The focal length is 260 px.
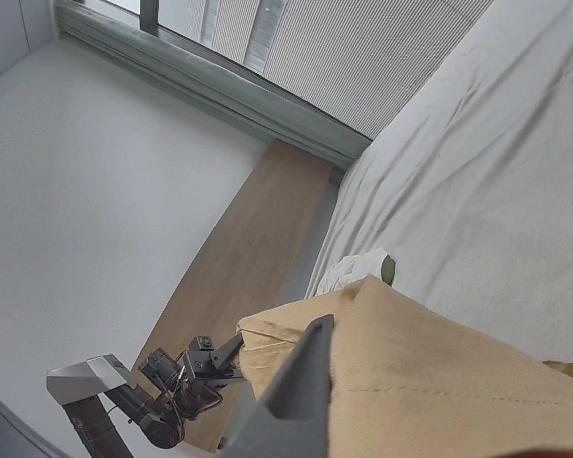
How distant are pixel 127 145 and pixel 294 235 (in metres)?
1.03

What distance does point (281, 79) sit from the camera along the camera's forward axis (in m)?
1.31

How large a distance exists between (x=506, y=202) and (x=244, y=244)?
41.18 inches

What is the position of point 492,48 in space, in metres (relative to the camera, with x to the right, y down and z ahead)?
(0.525, -0.458, 0.434)

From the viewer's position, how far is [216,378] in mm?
382

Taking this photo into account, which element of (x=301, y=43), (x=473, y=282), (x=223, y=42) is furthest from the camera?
(x=223, y=42)

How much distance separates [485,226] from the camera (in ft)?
1.06

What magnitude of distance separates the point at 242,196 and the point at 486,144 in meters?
1.10

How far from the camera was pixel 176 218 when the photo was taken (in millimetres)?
1218

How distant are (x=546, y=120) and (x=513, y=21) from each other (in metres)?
0.42

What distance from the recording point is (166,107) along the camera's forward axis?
4.784 ft

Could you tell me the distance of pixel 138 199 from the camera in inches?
47.42

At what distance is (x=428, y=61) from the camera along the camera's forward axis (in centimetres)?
87.9

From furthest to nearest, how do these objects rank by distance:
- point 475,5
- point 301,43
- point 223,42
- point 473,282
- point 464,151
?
1. point 223,42
2. point 301,43
3. point 475,5
4. point 464,151
5. point 473,282

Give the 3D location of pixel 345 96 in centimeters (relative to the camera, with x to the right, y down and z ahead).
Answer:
(29.3, -68.8, 122.5)

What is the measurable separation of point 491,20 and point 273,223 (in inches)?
47.50

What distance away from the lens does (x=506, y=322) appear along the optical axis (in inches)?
9.18

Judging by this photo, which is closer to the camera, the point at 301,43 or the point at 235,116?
the point at 301,43

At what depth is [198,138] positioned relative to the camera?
1448 millimetres

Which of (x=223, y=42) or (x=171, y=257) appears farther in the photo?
(x=223, y=42)

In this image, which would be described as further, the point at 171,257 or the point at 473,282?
the point at 171,257

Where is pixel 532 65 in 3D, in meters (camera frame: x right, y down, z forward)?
(0.447, -0.288, 0.280)

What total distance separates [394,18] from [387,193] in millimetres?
776
